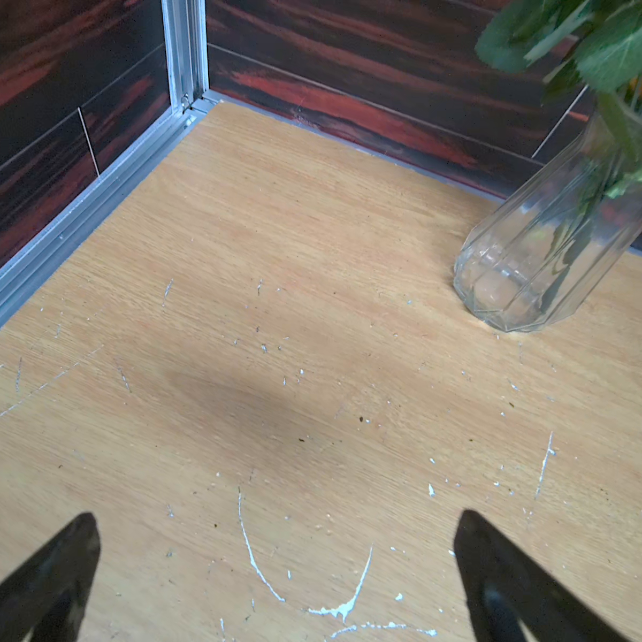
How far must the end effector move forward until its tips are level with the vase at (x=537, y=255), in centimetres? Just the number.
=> 21.8
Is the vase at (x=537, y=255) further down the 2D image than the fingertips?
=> no
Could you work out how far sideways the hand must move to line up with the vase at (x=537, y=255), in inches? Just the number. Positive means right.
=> 8.4
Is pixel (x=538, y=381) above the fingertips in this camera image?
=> yes
